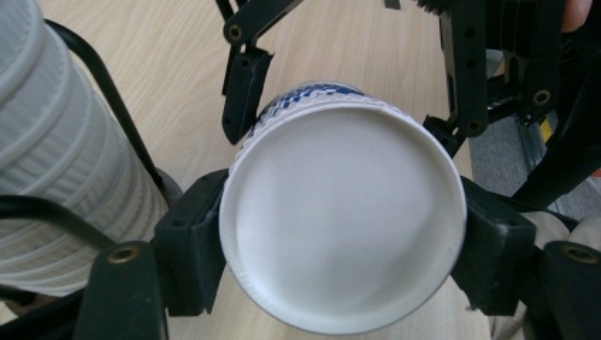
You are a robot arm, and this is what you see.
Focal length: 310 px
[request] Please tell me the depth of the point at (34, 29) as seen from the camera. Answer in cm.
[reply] 7.9
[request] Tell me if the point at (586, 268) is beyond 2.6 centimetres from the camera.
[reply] Yes
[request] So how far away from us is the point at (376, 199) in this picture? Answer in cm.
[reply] 7.8
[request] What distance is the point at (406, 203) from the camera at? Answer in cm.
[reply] 7.8
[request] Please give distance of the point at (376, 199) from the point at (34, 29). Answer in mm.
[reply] 98
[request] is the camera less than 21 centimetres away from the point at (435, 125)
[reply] Yes
